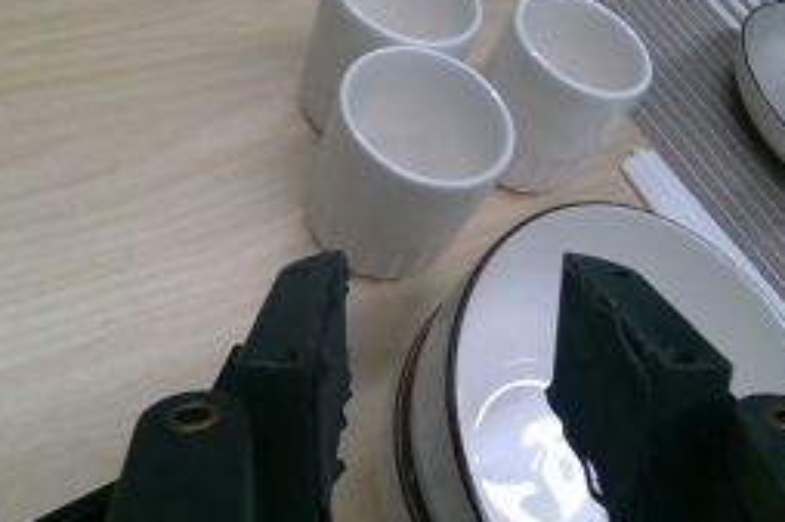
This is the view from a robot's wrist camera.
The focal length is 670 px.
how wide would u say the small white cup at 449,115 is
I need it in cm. 5.6
